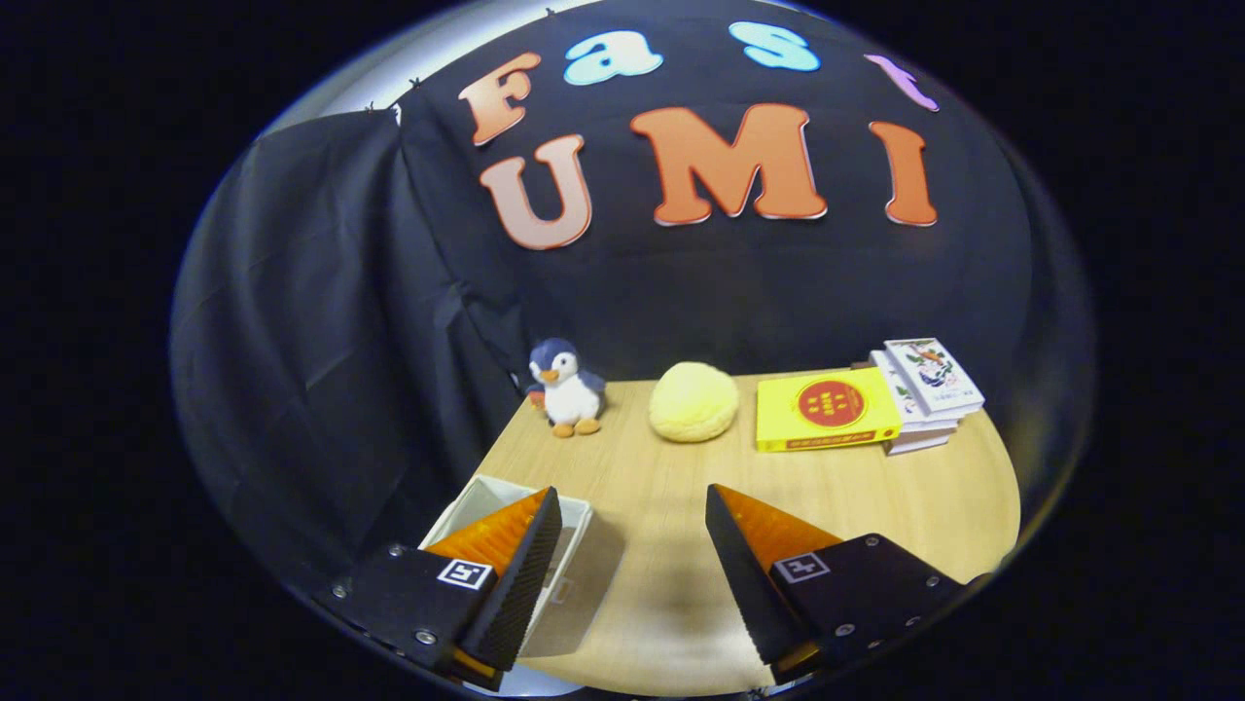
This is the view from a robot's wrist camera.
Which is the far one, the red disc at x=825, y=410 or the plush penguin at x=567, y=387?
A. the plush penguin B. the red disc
A. the plush penguin
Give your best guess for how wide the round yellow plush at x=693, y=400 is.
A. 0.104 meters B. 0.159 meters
B. 0.159 meters
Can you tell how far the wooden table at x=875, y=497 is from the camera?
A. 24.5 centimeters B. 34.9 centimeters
B. 34.9 centimeters
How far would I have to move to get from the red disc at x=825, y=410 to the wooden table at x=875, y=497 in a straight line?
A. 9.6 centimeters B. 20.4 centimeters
B. 20.4 centimeters
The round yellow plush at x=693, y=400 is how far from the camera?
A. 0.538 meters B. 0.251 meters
A. 0.538 meters
